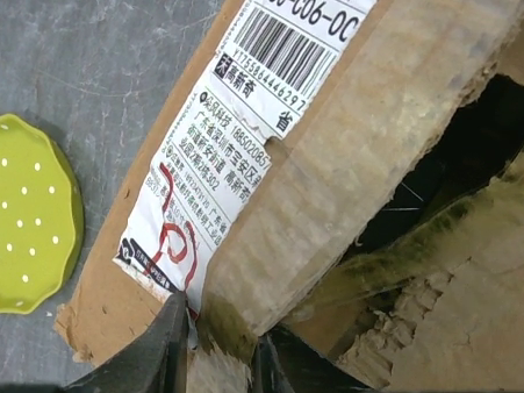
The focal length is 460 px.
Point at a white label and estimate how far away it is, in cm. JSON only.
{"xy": [304, 9], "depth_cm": 11.1}
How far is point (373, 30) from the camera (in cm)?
9.6
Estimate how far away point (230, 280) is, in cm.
11.8
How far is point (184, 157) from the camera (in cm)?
13.9
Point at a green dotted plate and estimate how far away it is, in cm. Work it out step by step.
Position in the image: (13, 213)
Endpoints: (2, 116), (22, 312)
Size in the image = √((22 − 2)² + (312 − 116)²) = 197 px
Physical size ≈ 19.2 cm
Distance from the camera = focal length × physical size / size in the image = 460 × 19.2 / 197 = 44.8 cm
